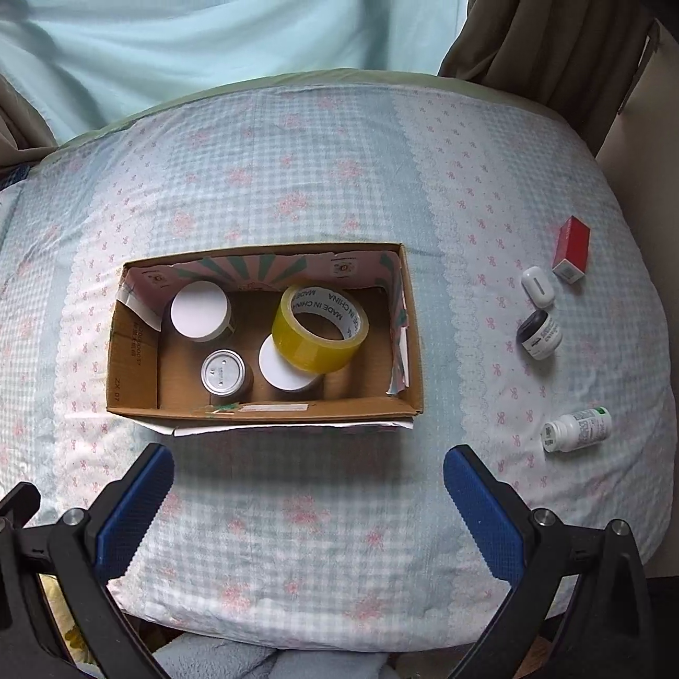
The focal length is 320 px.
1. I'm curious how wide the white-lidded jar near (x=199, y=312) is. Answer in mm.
70 mm.
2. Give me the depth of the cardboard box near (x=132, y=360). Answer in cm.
34.1 cm.
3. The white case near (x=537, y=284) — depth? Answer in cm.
35.1 cm.
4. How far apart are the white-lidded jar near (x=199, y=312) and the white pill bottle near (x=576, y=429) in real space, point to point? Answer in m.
0.485 m.
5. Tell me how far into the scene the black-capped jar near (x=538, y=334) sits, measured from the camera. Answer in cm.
31.6 cm.
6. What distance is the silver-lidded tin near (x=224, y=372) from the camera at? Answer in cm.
35.0 cm.
